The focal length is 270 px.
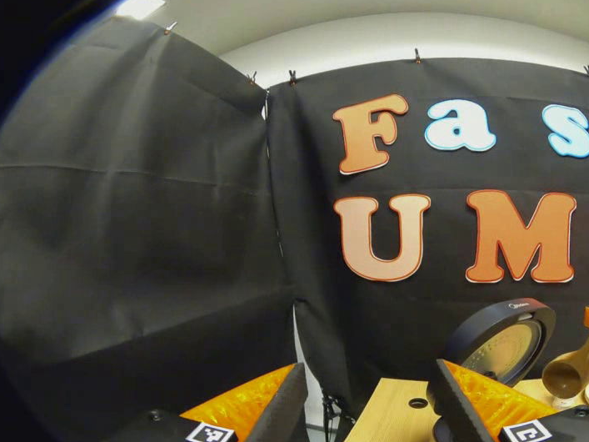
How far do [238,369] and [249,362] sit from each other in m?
0.051

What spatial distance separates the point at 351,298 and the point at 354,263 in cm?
15.0

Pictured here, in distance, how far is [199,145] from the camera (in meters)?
0.748

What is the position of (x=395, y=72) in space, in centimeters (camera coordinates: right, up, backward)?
(32.4, 65.1, -81.4)

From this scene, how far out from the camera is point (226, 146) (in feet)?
2.782

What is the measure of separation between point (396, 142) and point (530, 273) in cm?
62.8

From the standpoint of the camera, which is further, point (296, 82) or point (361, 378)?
point (296, 82)

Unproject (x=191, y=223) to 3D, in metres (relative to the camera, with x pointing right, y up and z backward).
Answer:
(-0.278, -0.002, -0.676)

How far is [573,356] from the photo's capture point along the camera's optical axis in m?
0.138

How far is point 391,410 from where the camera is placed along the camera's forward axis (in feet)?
1.706

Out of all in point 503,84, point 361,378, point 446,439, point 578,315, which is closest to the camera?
point 446,439

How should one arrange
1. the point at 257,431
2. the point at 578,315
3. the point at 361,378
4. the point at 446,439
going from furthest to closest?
the point at 361,378, the point at 578,315, the point at 446,439, the point at 257,431

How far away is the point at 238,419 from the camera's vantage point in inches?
3.08

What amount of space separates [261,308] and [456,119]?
0.924 m

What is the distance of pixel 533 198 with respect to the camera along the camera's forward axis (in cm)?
53.6

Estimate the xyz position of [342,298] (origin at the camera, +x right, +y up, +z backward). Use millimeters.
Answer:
(164, -312, -891)

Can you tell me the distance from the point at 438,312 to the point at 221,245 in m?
0.686

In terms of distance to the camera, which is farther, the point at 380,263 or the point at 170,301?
the point at 380,263

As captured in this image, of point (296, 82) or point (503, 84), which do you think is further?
point (296, 82)

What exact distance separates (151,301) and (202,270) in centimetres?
18.2

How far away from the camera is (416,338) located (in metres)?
0.706

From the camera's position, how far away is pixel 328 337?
0.911 meters

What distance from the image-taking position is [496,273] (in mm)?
579
